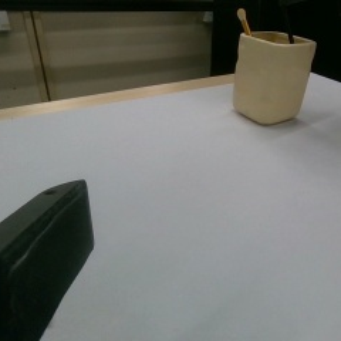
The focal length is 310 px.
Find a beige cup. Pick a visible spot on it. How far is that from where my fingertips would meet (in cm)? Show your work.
Where the fingertips would meet: at (232, 191), depth ≈ 11.4 cm
Beige cup: at (273, 76), depth ≈ 39.0 cm
Forward = object depth - fingertip depth = 39.0 - 11.4 = 27.6 cm
Right of the fingertips ≈ 7.5 cm
Down from the fingertips ≈ -12.8 cm
Total distance = √(forward² + right² + down²) = √(27.6² + 7.5² + (-12.8)²) = 31.3 cm
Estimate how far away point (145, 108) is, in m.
0.453
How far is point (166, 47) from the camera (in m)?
1.676
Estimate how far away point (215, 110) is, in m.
0.470
